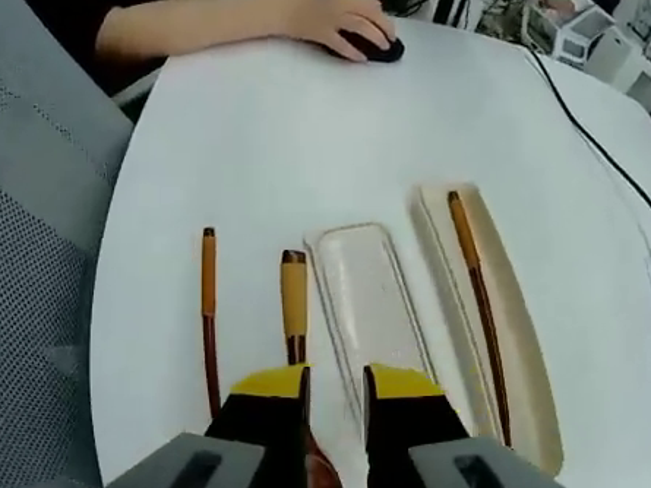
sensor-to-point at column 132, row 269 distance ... 7 inches
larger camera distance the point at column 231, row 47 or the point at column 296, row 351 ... the point at column 231, row 47
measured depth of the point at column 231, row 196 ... 9 inches
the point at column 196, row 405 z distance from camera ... 6 inches
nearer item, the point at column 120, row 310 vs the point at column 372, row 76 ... the point at column 120, row 310
